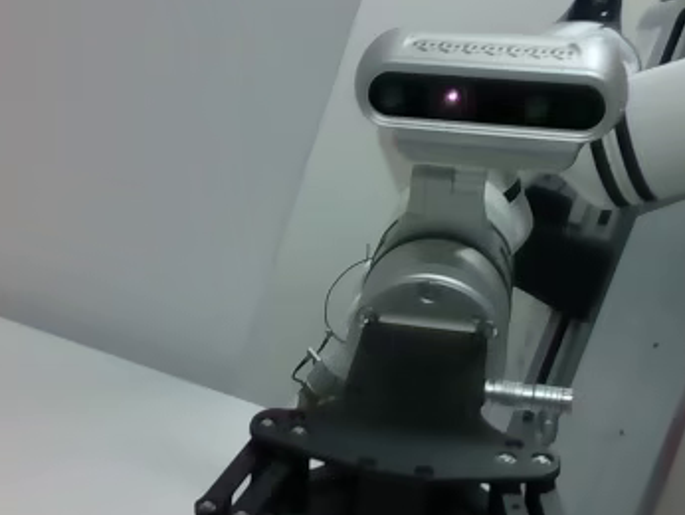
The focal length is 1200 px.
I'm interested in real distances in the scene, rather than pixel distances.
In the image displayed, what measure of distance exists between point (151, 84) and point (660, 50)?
1.331m

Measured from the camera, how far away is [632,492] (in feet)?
6.668

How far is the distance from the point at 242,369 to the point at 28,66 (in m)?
0.261

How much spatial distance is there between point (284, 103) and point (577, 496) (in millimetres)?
1368

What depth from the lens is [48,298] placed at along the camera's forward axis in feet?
2.782

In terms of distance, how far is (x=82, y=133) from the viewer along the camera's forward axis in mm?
831

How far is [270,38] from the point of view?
823mm

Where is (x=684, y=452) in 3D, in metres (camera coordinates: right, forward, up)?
(0.752, 2.745, -0.433)

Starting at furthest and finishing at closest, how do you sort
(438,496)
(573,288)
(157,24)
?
(573,288)
(157,24)
(438,496)

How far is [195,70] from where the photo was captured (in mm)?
825

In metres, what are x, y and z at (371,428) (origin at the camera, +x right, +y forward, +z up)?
(0.010, 0.407, -0.058)

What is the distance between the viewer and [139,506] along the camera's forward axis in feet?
1.921

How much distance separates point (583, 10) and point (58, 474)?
1.596 metres

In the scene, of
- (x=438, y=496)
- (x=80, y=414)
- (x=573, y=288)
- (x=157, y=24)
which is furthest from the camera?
(x=573, y=288)

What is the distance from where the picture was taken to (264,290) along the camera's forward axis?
0.854 meters

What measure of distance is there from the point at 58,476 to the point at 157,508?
0.051m

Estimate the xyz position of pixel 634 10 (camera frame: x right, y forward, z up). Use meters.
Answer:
(0.573, 2.447, 0.487)

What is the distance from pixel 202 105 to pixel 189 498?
0.314 metres

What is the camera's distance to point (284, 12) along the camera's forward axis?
2.692 ft

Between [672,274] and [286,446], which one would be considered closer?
[286,446]

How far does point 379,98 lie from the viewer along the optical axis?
0.425 m

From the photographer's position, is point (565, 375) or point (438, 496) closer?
point (438, 496)

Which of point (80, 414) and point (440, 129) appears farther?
point (80, 414)
